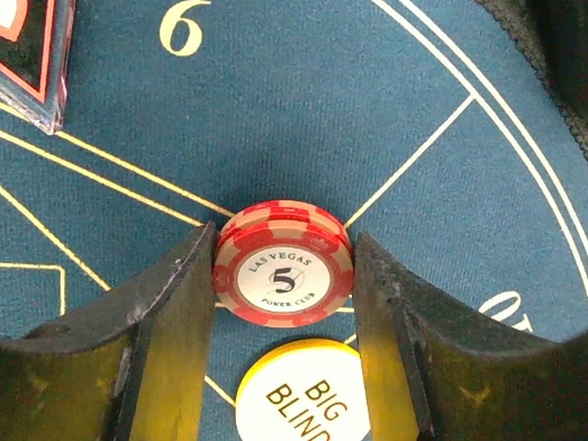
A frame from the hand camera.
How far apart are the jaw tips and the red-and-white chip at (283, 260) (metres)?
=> 0.015
